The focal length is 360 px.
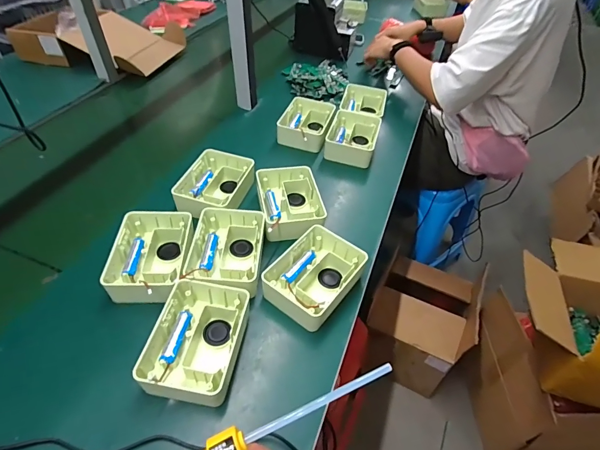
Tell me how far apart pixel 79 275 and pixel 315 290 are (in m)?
0.367

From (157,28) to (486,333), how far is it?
4.916 feet

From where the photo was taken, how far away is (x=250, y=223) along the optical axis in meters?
0.616

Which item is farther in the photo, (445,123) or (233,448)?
(445,123)

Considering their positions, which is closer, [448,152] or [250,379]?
[250,379]

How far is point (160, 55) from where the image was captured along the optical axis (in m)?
1.134

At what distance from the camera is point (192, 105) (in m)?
1.717

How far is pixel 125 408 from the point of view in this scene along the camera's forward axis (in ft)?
1.390

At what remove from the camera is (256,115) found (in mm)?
897

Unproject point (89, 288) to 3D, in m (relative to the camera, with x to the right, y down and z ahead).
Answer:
(-0.321, 0.096, 0.546)

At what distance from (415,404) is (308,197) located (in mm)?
818

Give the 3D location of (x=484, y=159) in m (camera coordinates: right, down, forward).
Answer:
(0.522, -0.185, 1.013)

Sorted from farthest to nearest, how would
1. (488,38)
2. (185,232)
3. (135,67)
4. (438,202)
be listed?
(438,202)
(135,67)
(488,38)
(185,232)

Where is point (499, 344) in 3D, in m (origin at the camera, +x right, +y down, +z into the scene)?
(0.559, 0.333, 1.004)

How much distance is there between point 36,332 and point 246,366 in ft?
0.966

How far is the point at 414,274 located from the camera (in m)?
1.155

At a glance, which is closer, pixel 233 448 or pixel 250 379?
pixel 233 448

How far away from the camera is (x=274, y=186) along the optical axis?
0.693 meters

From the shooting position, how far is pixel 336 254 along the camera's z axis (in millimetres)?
580

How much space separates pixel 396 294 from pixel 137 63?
1011mm

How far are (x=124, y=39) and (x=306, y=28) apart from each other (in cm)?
56.0

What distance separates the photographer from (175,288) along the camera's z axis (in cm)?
49.9

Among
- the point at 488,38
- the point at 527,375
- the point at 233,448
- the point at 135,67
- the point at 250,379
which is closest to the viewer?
the point at 233,448
